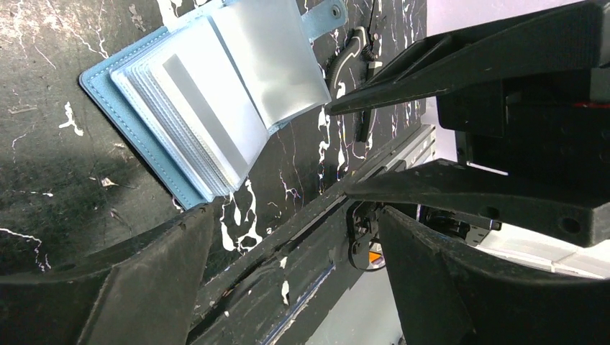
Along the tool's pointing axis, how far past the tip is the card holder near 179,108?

5.2 cm

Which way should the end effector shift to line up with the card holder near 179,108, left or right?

Left

